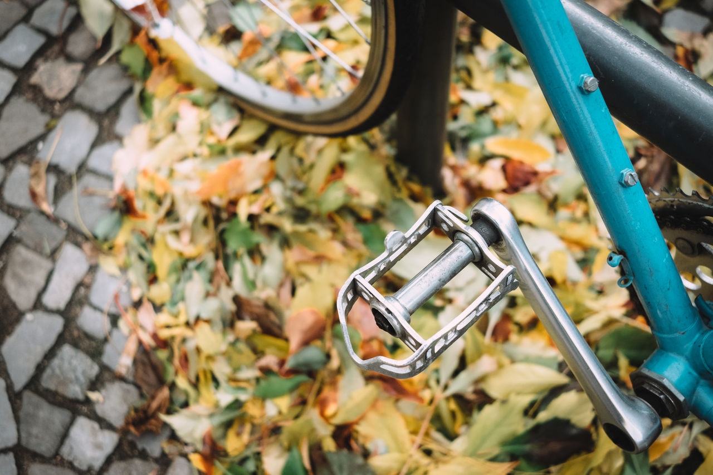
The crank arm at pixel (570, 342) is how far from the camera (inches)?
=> 18.3
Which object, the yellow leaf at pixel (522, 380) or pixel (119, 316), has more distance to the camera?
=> pixel (119, 316)
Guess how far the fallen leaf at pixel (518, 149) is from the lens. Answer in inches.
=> 28.9
